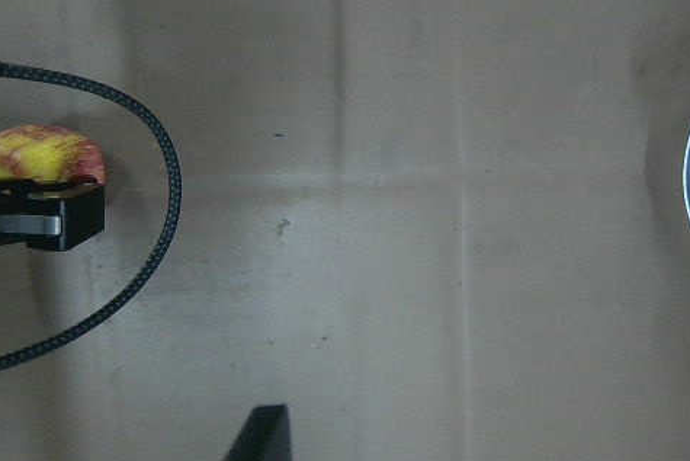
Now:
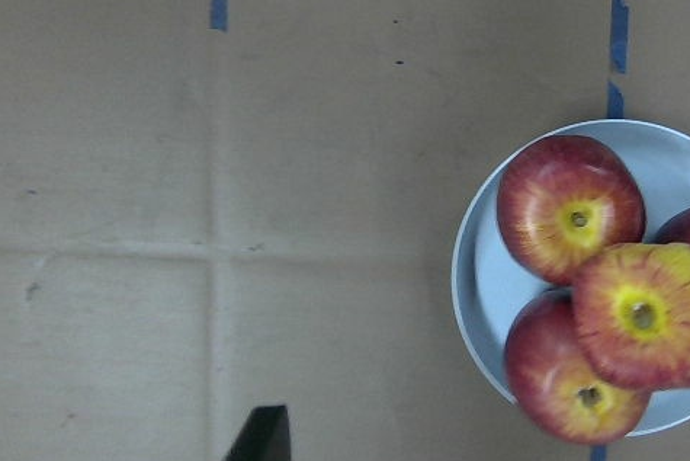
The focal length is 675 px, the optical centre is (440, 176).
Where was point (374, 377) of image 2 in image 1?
[603, 279]
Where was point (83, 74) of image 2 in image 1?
[321, 21]
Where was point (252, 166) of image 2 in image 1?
[483, 95]
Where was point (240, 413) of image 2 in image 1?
[480, 321]
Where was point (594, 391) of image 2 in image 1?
out of view
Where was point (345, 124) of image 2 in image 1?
[568, 49]
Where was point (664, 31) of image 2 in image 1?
out of view
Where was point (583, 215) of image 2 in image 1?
out of view
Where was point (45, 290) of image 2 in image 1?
[296, 224]
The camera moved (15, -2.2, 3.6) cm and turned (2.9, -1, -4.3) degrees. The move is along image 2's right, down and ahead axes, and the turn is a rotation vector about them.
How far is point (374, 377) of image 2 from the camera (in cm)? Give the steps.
Match in image 1: (603, 279)
Lens distortion: small
Corrected for the turn = (603, 279) rotated by (-2.9, 1, 4.3) degrees = (608, 327)
Disparity in x = 608 - 374 = 234 px
Pixels from centre = 608 - 440 = 168 px
Depth = (focal length * move right - pixels from centre * move ahead) / disparity = (675 * 15 - 168 * 3.6) / 234 = (10125 - 604.8) / 234 = 9520.2 / 234 = 40.7 cm
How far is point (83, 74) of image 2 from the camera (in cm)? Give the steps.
Match in image 1: (321, 21)
Lens distortion: small
Corrected for the turn = (321, 21) rotated by (-2.9, 1, 4.3) degrees = (345, 49)
Disparity in x = 345 - 83 = 262 px
Pixels from centre = 345 - 440 = -95 px
Depth = (focal length * move right - pixels from centre * move ahead) / disparity = (675 * 15 - (-95) * 3.6) / 262 = (10125 - (-342)) / 262 = 10467 / 262 = 40.0 cm
